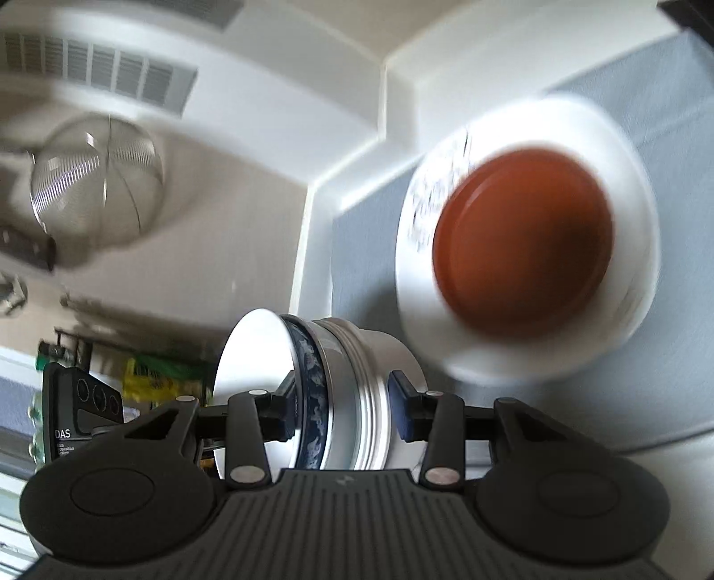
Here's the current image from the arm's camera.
Could you figure out which of the point at (588, 122) and the point at (531, 434) is farther away?
[A] the point at (588, 122)
[B] the point at (531, 434)
[A]

So how far is the point at (525, 226) from the point at (588, 122)?
[A] 10cm
[B] 33cm
[C] 22cm
[D] 15cm
[A]

Please report the distance between the lens and the point at (499, 350).
[A] 7cm
[B] 4cm
[C] 21cm
[D] 12cm
[C]

How far is the point at (197, 81) from me, looking through this camera?
[A] 13cm
[B] 27cm
[B]

I need the actual distance from the point at (624, 243) to the point at (531, 434), not the on-screen one.
[A] 31cm
[B] 16cm
[B]

Would the point at (624, 243) be farther from the viewpoint than the point at (525, 226)?
[A] No
[B] Yes
[A]

